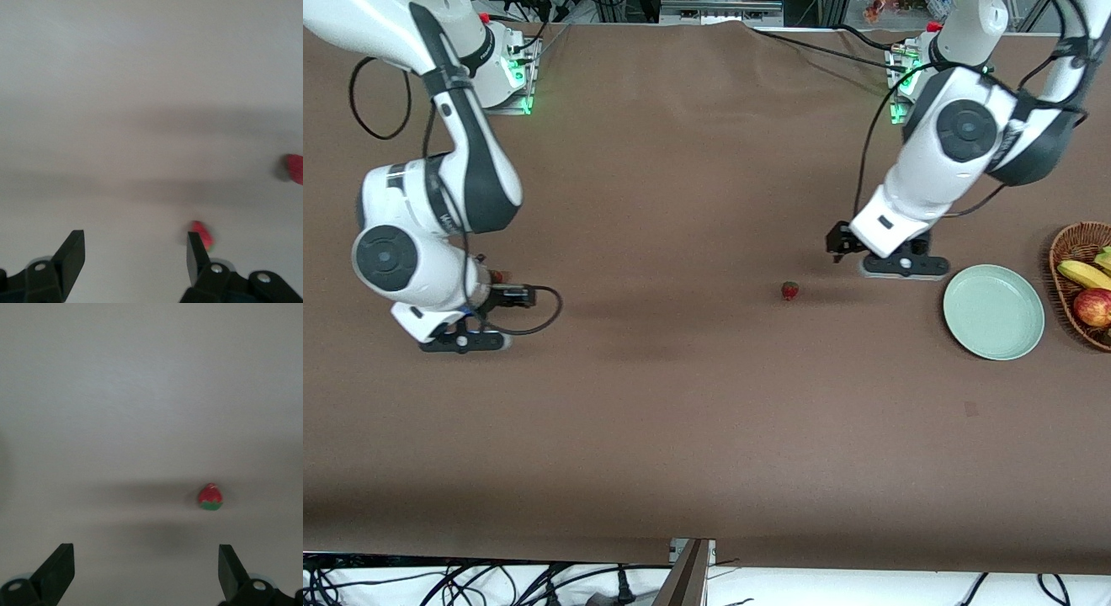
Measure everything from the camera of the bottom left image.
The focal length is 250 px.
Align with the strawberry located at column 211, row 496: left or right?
right
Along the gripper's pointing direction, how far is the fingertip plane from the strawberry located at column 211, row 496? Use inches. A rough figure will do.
6
